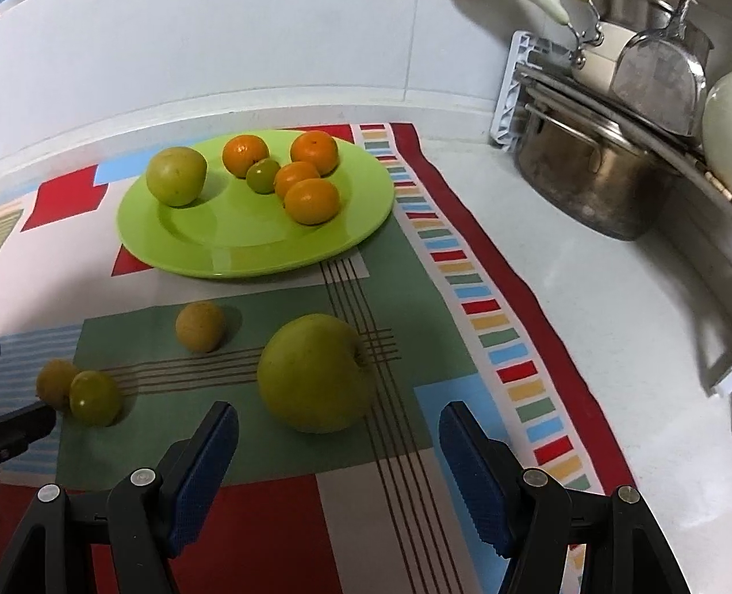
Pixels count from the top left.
Of the point at (402, 16) and the point at (211, 415), the one farther from the camera is the point at (402, 16).
From the lens, the point at (461, 321) is about 20.5 cm away.
The depth of the point at (80, 274) is 19.8 cm.
The point at (606, 425) appears at a camera distance of 16.3 cm.
